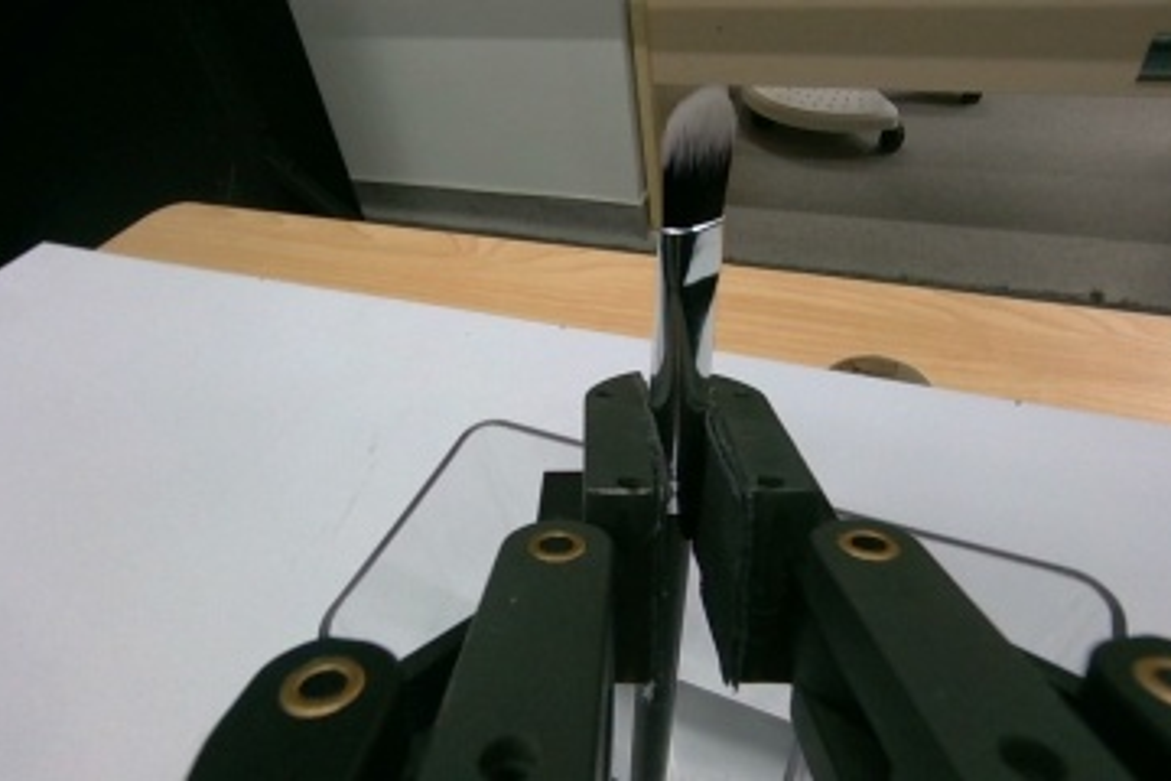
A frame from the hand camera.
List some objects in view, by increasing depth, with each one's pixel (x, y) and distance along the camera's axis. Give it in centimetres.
clear plastic tray: [434, 564]; 25.7 cm
white office chair base: [808, 109]; 163.2 cm

